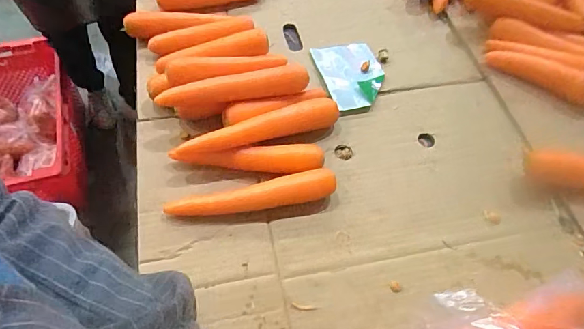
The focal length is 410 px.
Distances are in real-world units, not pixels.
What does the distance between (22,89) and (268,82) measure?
1258mm

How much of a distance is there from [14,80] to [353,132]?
1.347 m

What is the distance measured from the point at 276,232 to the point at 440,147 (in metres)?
0.256

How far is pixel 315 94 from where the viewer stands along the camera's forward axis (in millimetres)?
565

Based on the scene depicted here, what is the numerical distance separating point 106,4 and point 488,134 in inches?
42.41

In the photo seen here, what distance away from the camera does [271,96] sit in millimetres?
549

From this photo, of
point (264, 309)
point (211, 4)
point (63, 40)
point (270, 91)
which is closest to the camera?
point (264, 309)

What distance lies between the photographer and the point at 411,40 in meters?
0.687

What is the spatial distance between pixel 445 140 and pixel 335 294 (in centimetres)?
27.0

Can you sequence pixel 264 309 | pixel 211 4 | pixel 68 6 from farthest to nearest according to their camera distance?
1. pixel 68 6
2. pixel 211 4
3. pixel 264 309

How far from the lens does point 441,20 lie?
71.3 centimetres

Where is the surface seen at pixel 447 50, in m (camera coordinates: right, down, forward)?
(0.255, -0.188, 0.681)

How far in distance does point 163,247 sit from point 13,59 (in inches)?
51.16

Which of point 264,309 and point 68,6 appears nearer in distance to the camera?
point 264,309

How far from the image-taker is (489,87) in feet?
2.037

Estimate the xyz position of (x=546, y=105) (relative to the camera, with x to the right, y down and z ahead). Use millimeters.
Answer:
(362, -84, 591)

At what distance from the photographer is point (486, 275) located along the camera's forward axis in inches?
18.31

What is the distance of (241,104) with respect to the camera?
0.537 metres

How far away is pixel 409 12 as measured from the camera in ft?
2.376

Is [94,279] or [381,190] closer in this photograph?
[94,279]

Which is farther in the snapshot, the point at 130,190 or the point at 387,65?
the point at 130,190

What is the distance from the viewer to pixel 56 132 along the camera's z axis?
54.30 inches

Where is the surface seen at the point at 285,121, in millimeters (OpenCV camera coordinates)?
(-8, -55, 531)
